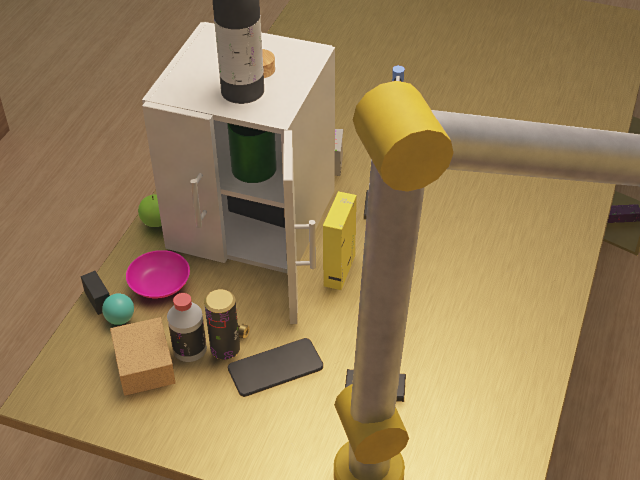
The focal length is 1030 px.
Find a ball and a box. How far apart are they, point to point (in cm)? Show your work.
Ball: at (118, 309), depth ≈ 184.2 cm
Box: at (339, 240), depth ≈ 184.3 cm
Gap in the image plane ≈ 41.5 cm
Depth gap = 184.3 - 184.2 = 0.1 cm
Distance = √(gap in the image plane² + depth gap²) = √(41.5² + 0.1²) = 41.5 cm
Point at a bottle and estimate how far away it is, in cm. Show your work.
Location: (186, 329)
Opposite edges: (169, 330), (203, 324)
Size in pixels = √((203 - 169)² + (330 - 324)²) = 35 px
Physical size ≈ 6.0 cm
Depth = focal length · physical size / size in pixels = 1030 · 6.0 / 35 = 176.6 cm
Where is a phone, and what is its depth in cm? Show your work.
Location: (275, 367)
Opposite edges: (233, 381), (316, 352)
Size in pixels = √((316 - 233)² + (381 - 352)²) = 88 px
Physical size ≈ 15.6 cm
Depth = focal length · physical size / size in pixels = 1030 · 15.6 / 88 = 182.6 cm
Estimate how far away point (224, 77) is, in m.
1.743
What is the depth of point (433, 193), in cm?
212.6
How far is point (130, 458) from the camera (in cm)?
168.2
